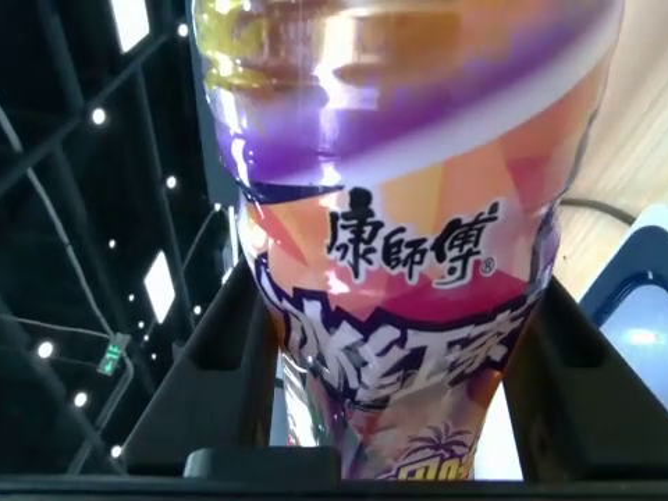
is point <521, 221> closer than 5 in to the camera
Yes.
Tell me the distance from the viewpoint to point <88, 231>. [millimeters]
The depth is 3618 mm.
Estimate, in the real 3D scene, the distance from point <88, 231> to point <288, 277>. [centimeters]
That's roughly 401.2 cm.
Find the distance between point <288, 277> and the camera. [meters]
Approximately 0.077 m.
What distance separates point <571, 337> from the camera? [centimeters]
Close to 8.7 cm.
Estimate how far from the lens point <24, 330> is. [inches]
Maybe 130.5 in.
